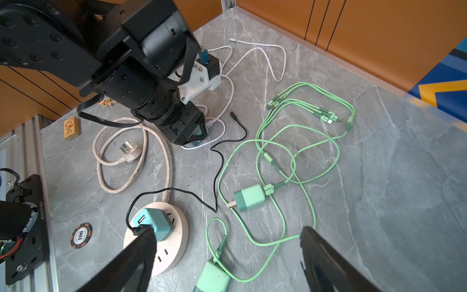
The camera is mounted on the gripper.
Input: Side of the seated teal plug at [151, 222] with respect to the end effector: left or right?
Output: Left
Input: Side of the mint plug at [249, 196] with respect to the end effector: left or right?
Output: Right
Input: Please estimate how far the seated teal plug at [151, 222] lies ahead of the gripper tips along its pointing axis.
Output: Roughly 93 mm
Input: Camera-to-mint plug at [249, 196] range?
Output: Roughly 256 mm
